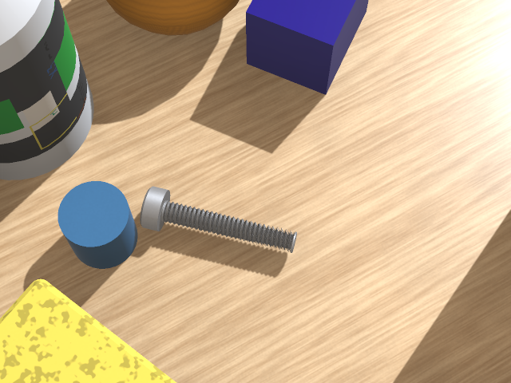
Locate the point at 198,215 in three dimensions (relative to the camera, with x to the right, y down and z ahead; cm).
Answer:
(-2.0, 0.8, 30.1)

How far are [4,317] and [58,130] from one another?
7.3cm

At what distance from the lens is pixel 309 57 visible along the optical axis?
314 mm

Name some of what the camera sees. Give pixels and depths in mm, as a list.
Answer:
- bolt (208, 221): 300 mm

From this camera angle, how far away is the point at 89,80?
0.33 m

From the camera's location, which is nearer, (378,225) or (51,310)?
(51,310)

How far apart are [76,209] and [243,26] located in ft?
0.35

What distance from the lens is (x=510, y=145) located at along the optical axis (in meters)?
0.32

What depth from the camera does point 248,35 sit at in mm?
318

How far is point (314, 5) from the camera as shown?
0.31m

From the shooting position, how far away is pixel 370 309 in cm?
29.8

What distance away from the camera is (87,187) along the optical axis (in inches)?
11.46

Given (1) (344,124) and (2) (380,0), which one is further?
(2) (380,0)

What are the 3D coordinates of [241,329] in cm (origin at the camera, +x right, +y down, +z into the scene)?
(-0.5, 4.8, 29.5)

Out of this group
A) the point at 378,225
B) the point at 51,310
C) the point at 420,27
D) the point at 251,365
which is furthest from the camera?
the point at 420,27

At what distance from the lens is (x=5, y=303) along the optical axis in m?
0.30

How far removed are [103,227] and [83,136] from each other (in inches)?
1.99

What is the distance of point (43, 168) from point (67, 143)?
0.044ft
